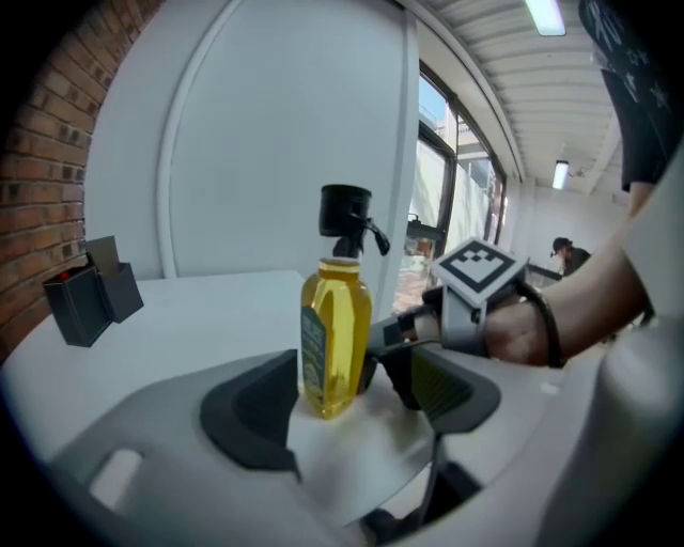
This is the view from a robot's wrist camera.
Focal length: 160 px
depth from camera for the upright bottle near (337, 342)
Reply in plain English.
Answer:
Relative to the camera, the upright bottle near (337, 342) sits at a depth of 105 millimeters.
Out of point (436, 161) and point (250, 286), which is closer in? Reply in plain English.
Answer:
Of the two, point (436, 161) and point (250, 286), the one nearest the camera is point (250, 286).
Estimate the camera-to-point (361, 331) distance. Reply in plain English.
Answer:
The distance from the camera to point (361, 331) is 111 millimeters.
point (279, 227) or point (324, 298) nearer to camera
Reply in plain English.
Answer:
Comparing point (279, 227) and point (324, 298), the smaller distance from the camera belongs to point (324, 298).
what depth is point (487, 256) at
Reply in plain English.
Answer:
Measured from the camera, point (487, 256) is 113 millimeters away.
